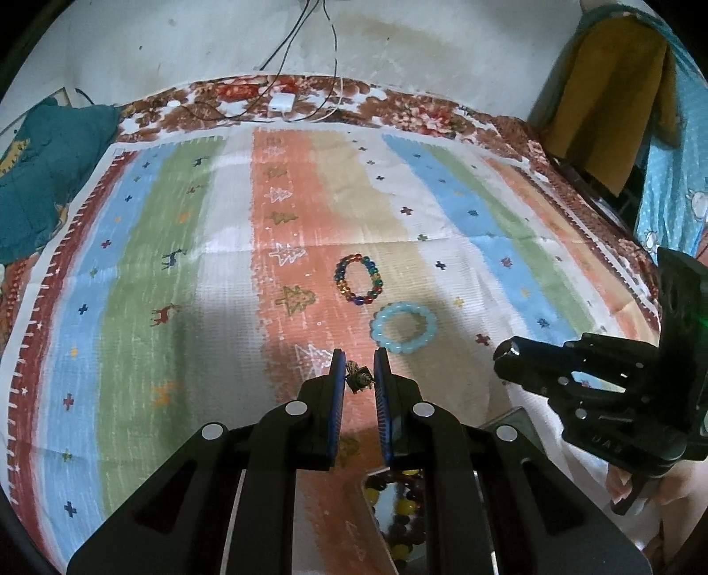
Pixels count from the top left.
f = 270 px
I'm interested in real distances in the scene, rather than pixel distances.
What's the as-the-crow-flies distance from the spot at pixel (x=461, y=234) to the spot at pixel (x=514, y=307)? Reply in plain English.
Straight-line distance, the spot at pixel (x=461, y=234) to the spot at pixel (x=514, y=307): 14.5 cm.
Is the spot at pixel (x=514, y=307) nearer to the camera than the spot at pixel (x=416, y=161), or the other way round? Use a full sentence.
Between the spot at pixel (x=416, y=161) and the spot at pixel (x=514, y=307), the lens is nearest to the spot at pixel (x=514, y=307).
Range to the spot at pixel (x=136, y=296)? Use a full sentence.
The depth of the spot at pixel (x=136, y=296) is 22.8 cm.
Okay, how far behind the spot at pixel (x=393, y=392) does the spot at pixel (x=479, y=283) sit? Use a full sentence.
The spot at pixel (x=479, y=283) is farther from the camera than the spot at pixel (x=393, y=392) by 26.1 cm.
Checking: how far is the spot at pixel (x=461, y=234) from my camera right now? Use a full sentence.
From the lens, the spot at pixel (x=461, y=234) is about 41.0 cm away.
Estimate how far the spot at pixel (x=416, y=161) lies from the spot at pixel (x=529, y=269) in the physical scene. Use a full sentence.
The segment joining the spot at pixel (x=529, y=269) and the spot at pixel (x=416, y=161) has a length of 34.3 cm.
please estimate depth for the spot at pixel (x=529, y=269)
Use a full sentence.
The camera sees the spot at pixel (x=529, y=269) at a depth of 40.6 cm.
